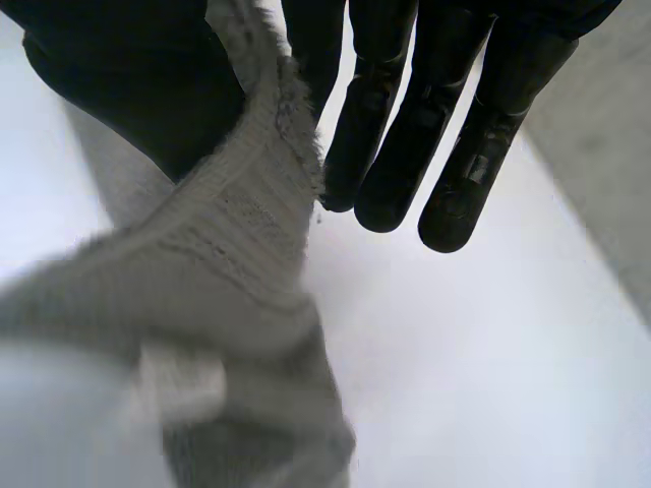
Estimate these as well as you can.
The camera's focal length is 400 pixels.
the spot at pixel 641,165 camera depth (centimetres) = 55.1
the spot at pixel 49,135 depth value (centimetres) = 32.2
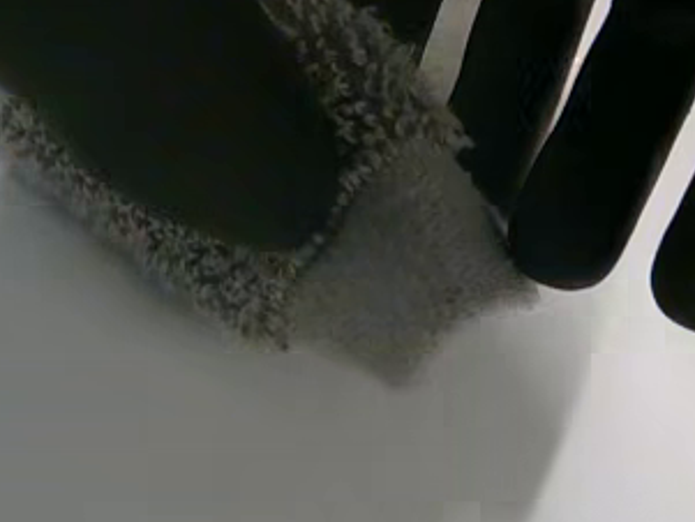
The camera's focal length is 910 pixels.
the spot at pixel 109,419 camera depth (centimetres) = 17.9
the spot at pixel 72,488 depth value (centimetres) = 16.9
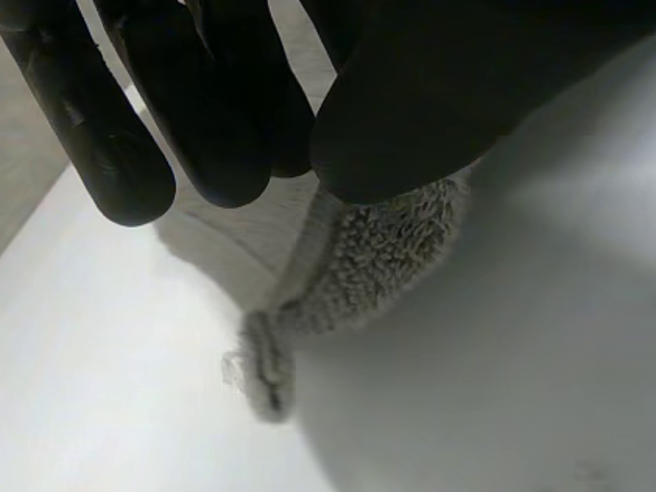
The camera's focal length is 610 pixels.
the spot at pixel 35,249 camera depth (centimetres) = 49.4
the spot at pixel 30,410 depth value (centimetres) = 30.9
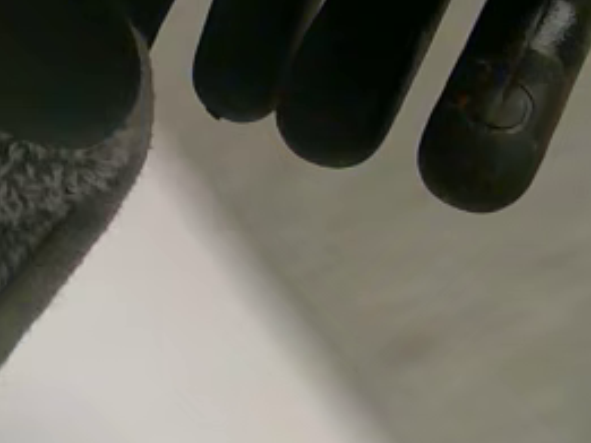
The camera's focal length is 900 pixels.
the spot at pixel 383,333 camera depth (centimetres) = 68.6
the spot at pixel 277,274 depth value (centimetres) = 71.5
